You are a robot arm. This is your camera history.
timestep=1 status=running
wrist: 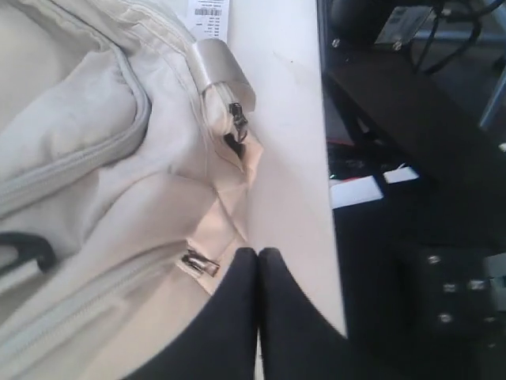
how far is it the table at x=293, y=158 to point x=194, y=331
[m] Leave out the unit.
0.331

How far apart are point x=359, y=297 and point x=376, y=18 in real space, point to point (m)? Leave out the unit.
0.290

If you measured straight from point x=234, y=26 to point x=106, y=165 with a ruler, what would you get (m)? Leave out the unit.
0.258

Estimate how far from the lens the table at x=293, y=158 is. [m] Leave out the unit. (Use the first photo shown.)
0.398

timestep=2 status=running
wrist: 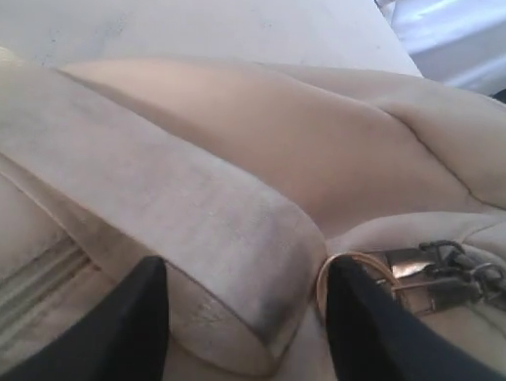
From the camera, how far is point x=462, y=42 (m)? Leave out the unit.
1.641

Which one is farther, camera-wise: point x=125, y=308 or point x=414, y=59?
point x=414, y=59

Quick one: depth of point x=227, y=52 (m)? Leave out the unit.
0.320

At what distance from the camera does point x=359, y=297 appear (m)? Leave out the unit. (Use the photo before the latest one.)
0.374

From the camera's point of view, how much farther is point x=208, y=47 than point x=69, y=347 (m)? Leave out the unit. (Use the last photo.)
0.229

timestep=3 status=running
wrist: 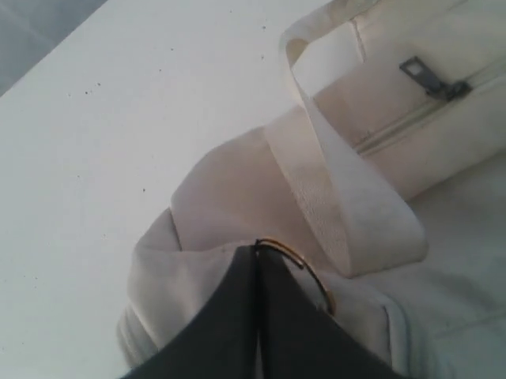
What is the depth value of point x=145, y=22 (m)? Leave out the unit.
0.393

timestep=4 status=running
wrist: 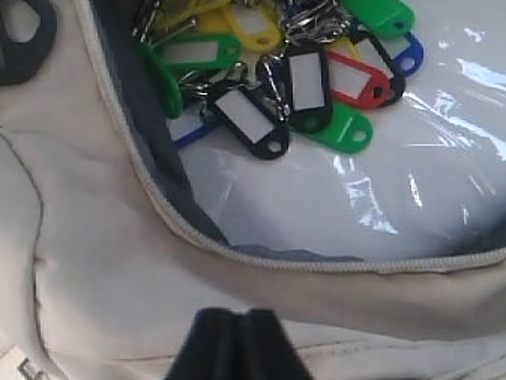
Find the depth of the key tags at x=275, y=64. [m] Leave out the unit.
0.390

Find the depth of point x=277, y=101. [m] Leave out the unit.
0.383

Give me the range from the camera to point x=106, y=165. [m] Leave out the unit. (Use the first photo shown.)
0.282

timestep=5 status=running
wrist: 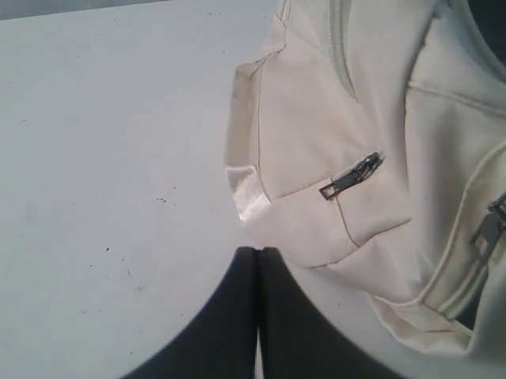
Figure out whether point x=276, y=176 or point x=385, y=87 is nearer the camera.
point x=385, y=87

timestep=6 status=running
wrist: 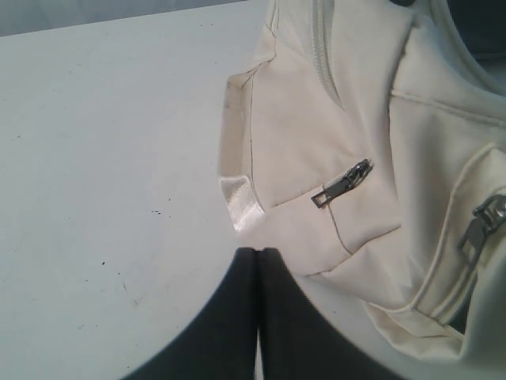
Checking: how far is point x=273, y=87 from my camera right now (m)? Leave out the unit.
0.344

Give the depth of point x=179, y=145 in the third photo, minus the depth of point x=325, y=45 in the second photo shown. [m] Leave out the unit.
-0.065

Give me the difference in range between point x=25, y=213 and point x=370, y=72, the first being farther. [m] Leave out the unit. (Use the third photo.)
0.175

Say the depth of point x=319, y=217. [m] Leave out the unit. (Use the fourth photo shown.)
0.365

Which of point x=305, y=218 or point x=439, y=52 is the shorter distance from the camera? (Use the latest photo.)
point x=439, y=52

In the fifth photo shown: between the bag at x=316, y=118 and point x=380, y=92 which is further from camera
bag at x=316, y=118

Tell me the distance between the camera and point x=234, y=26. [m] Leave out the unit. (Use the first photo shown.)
0.460

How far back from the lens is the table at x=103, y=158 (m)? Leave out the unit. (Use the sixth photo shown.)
0.383

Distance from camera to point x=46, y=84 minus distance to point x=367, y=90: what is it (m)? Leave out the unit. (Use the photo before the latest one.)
0.302

